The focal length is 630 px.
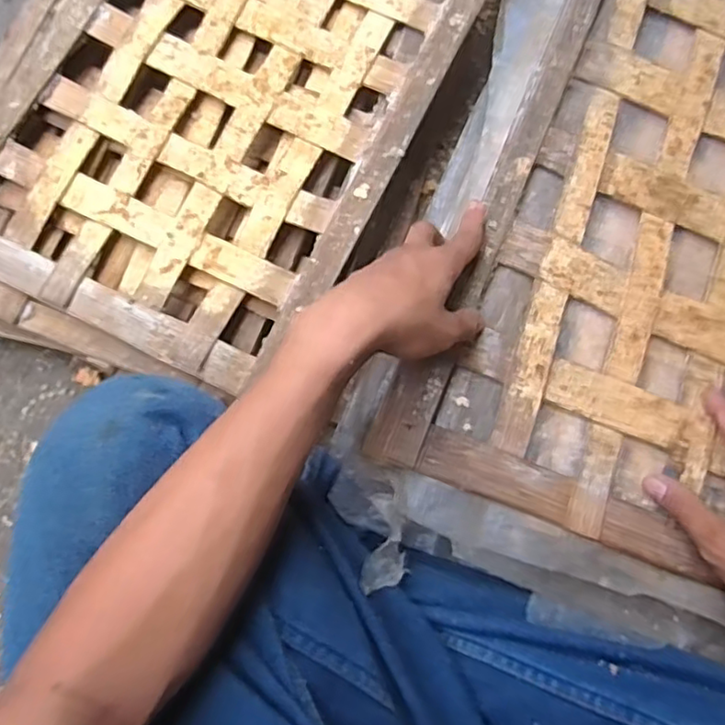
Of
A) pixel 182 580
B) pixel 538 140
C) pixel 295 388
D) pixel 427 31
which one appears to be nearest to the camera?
pixel 182 580

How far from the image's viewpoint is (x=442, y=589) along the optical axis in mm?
474

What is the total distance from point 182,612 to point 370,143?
39.0cm

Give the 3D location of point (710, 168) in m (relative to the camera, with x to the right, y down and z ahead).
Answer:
(0.275, -0.157, 0.526)

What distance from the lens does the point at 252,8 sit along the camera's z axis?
0.551 meters

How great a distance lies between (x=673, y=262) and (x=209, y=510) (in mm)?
404

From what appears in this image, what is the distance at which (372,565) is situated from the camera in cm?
45.4

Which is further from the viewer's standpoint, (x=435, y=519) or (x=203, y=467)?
(x=435, y=519)

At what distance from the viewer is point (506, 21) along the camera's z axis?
22.09 inches

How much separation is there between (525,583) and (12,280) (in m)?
0.455

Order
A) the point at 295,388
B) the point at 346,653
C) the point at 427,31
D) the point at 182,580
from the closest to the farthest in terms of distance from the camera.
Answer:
the point at 182,580, the point at 295,388, the point at 346,653, the point at 427,31

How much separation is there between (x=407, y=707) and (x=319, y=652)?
0.078 metres

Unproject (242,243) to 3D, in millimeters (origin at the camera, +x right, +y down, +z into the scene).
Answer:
(-101, -98, 507)

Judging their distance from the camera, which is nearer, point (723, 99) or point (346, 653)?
point (346, 653)

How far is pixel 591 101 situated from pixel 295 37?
25.8 cm

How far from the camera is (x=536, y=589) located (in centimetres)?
46.4

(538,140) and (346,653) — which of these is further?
(538,140)

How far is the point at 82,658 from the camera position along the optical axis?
0.944ft

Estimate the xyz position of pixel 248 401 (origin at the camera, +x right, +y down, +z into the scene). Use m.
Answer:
(-0.066, 0.020, 0.350)

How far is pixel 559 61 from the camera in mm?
507

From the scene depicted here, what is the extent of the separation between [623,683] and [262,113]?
499 mm

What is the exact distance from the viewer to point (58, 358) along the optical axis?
562 mm

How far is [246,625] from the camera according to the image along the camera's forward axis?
369 millimetres
